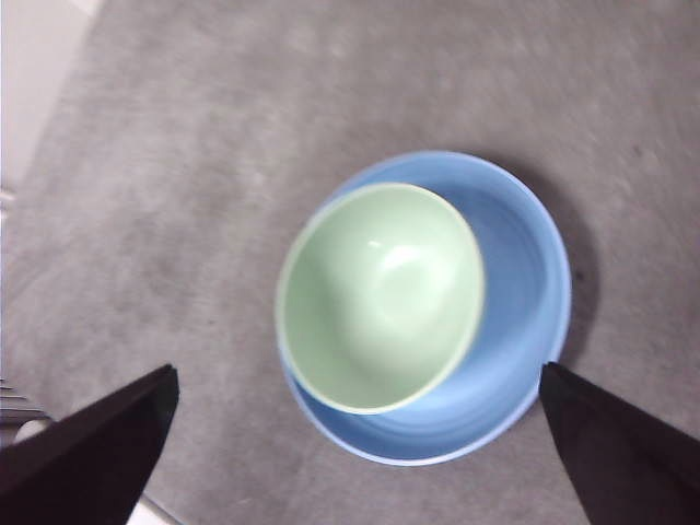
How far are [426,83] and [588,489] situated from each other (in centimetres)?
33.7

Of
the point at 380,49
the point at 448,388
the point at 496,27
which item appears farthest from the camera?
the point at 380,49

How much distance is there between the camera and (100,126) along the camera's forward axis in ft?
2.090

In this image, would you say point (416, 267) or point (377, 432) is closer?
point (377, 432)

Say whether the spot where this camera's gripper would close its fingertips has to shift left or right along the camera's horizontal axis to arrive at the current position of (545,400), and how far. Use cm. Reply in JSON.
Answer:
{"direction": "right", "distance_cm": 4.4}

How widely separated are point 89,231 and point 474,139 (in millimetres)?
463

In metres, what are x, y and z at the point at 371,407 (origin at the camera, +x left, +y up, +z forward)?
(-0.007, -0.081, 0.273)

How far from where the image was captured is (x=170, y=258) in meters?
0.488

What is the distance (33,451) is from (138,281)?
0.455m

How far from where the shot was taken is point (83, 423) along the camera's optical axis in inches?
3.59

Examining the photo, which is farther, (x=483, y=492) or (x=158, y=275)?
(x=158, y=275)

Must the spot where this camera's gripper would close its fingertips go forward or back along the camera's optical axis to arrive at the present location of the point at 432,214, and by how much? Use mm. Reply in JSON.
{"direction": "forward", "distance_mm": 178}

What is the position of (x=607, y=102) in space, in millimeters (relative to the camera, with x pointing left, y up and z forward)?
(-153, 98, 306)

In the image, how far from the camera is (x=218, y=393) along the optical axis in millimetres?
406

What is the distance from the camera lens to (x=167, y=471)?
16.18 inches

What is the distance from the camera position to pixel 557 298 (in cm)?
27.3

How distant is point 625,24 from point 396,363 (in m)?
0.263

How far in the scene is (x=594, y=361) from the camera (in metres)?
0.271

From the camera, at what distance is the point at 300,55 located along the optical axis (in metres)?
0.472

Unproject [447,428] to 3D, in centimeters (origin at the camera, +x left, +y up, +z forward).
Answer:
(-5.4, -10.1, 29.8)

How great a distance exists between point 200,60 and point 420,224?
383mm

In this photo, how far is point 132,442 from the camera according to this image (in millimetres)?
102

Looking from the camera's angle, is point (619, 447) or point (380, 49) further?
point (380, 49)

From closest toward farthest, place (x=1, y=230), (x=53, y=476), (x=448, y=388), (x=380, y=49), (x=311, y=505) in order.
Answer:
(x=53, y=476) → (x=448, y=388) → (x=311, y=505) → (x=380, y=49) → (x=1, y=230)

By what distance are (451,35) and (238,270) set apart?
260 millimetres

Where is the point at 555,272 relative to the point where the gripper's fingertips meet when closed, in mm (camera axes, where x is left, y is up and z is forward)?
(-110, 23, 156)

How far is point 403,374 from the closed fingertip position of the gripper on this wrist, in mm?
201
